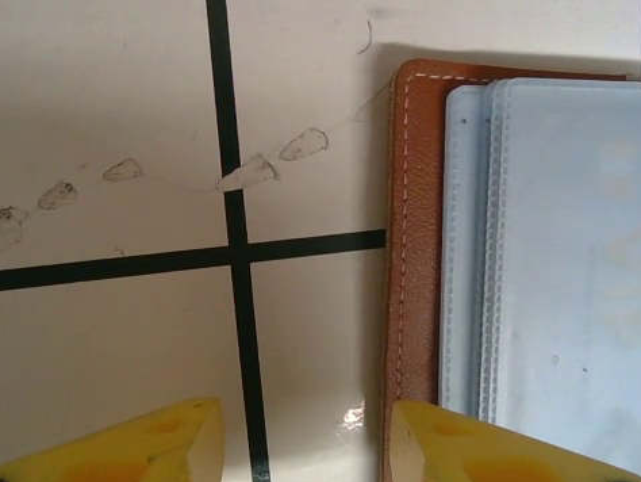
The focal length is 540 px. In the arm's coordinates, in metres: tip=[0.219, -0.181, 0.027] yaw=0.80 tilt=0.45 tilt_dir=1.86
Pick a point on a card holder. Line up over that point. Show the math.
Card holder: pixel (591, 328)
Going straight down, the gripper lands at: (284, 384)
Offset right in the image ~ 0.065 m
Offset up in the image ~ 0.011 m
Image right, in the arm's axes = (cos(yaw), sin(yaw)) = (cos(0.80), sin(0.80)) = (0.697, 0.717)
Image up, in the arm's axes = (-sin(yaw), cos(yaw)) = (-0.717, 0.697)
Move = offset right * image right + offset up * image up = 0.065 * (0.697, 0.717) + 0.011 * (-0.717, 0.697) = (0.037, 0.054) m
New position = tip + move = (0.219, -0.181) + (0.037, 0.054) = (0.256, -0.127) m
Length of the move = sqrt(0.037**2 + 0.054**2) = 0.065 m
Lined up before moving (within 0.02 m)? 0.065 >= 0.02, so no
